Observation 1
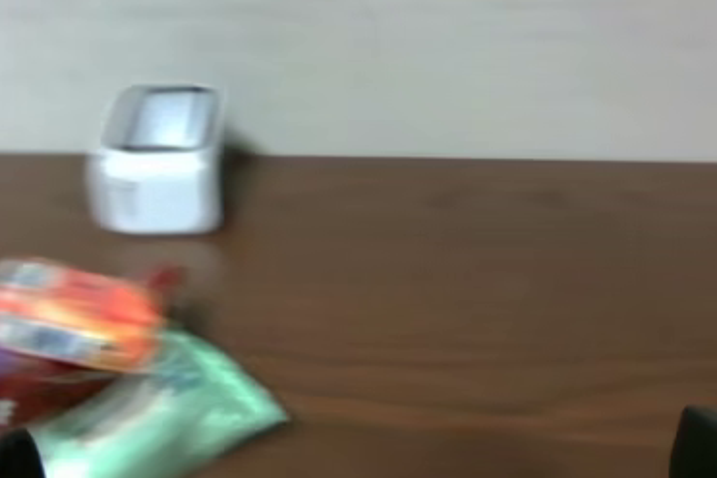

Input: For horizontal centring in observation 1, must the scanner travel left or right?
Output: right
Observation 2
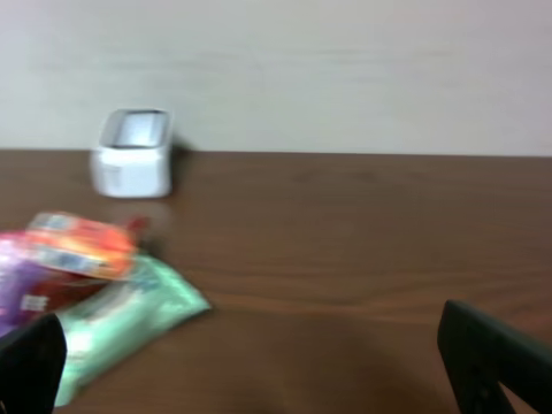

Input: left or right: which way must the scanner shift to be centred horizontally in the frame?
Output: right
